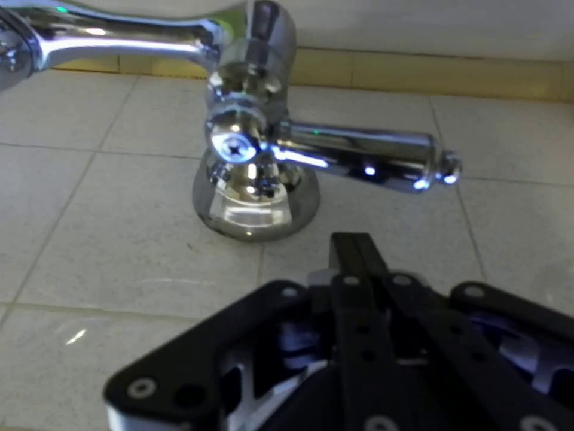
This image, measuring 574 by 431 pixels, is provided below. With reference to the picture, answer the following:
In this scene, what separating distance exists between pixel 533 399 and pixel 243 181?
168 mm

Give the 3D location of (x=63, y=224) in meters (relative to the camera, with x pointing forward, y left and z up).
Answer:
(0.227, 0.118, -0.005)

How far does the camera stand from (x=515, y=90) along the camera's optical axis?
0.333m

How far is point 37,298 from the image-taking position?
0.197 m

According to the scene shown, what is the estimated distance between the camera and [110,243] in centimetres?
22.1

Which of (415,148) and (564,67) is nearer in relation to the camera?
(415,148)

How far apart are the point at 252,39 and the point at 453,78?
220 millimetres

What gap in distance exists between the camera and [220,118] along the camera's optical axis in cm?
14.0

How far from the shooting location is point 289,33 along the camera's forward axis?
18.0cm

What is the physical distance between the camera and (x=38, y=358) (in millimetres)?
178

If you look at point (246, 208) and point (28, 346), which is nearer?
point (28, 346)

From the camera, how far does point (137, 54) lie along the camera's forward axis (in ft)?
0.605

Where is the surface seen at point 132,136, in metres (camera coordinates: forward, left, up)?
(0.281, 0.101, 0.051)

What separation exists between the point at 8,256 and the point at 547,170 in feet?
1.022

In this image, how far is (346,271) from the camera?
13.3 centimetres

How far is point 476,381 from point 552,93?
32.2 centimetres

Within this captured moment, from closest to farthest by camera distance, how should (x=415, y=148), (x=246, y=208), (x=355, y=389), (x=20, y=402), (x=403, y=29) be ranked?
(x=355, y=389) → (x=415, y=148) → (x=20, y=402) → (x=246, y=208) → (x=403, y=29)

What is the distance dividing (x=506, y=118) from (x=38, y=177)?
31.2 cm

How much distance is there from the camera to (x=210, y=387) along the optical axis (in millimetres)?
86

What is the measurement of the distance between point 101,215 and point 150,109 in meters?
0.102

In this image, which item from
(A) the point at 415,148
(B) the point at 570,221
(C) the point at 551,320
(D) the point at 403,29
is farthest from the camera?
(D) the point at 403,29

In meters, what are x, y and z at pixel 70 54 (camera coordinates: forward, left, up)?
(0.181, 0.091, 0.067)

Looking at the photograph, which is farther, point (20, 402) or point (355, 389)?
point (20, 402)
